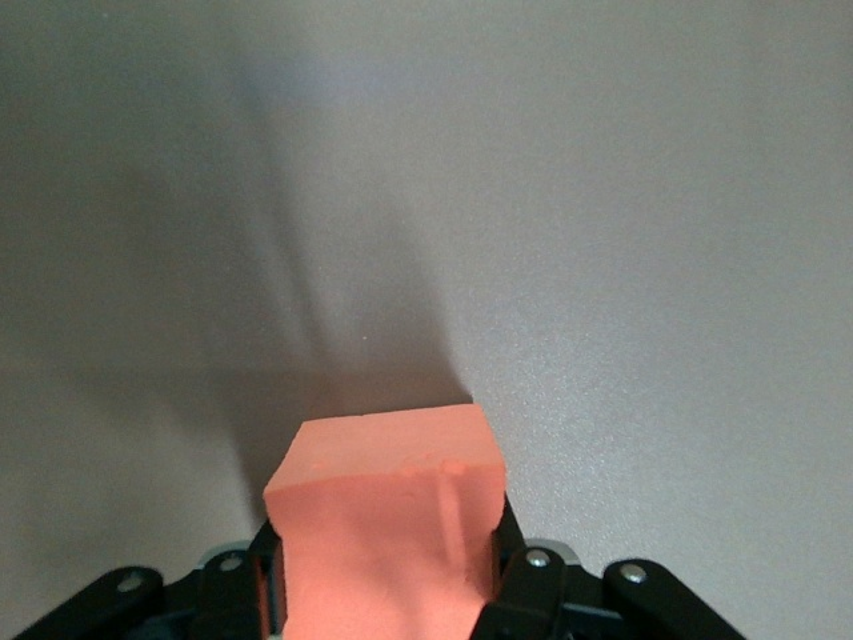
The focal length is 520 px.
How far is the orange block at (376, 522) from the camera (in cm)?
12.9
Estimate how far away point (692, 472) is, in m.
0.199
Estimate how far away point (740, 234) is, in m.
0.192
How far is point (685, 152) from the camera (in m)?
0.188
